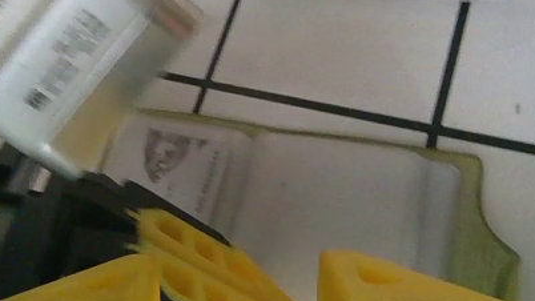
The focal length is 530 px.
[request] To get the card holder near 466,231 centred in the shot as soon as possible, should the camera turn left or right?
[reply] Right
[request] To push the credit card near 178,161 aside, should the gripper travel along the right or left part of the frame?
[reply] Left
